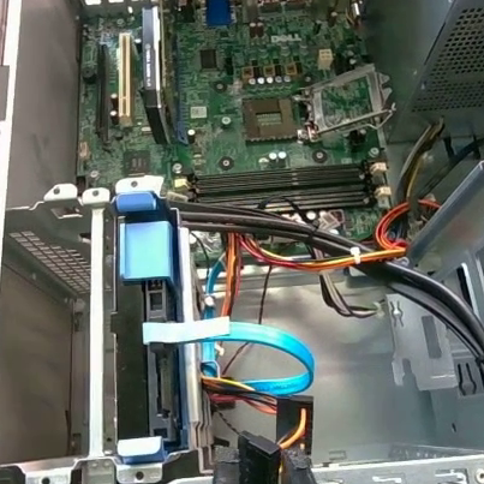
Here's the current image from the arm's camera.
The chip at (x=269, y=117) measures 0.041 m across.
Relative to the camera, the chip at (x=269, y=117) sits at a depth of 0.391 m.
